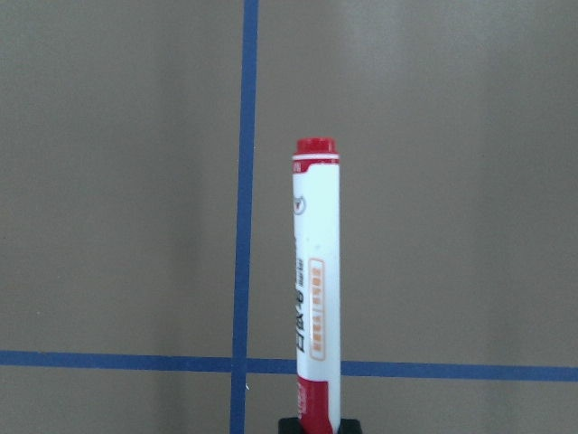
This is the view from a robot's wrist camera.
Question: So how far is the spot at (x=219, y=133) from the red pen at (x=317, y=289)?
A: 5.1 centimeters
B: 9.9 centimeters
C: 37.4 centimeters
D: 19.3 centimeters
Answer: D

Question: Depth estimate for the red pen at (x=317, y=289), please.
A: 8.8 centimeters
B: 12.4 centimeters
C: 17.6 centimeters
Answer: B

Question: Please report the distance between the lens and the spot at (x=349, y=390).
A: 28.8 centimeters
B: 51.0 centimeters
C: 90.4 centimeters
Answer: A

Question: I'd like the distance from the camera to the spot at (x=219, y=133).
A: 29.0 centimeters
B: 17.0 centimeters
Answer: A

Question: how far away is the spot at (x=571, y=231) from the spot at (x=413, y=123)
A: 4.4 centimeters
B: 13.3 centimeters
C: 7.6 centimeters
D: 2.5 centimeters
Answer: B

Question: Give me the range from the camera to the spot at (x=413, y=123).
A: 47.9 centimeters
B: 17.6 centimeters
C: 29.1 centimeters
Answer: C

Question: What is the direct line distance between the spot at (x=133, y=365) and the spot at (x=79, y=120)?
A: 17.3 centimeters
B: 35.2 centimeters
Answer: A

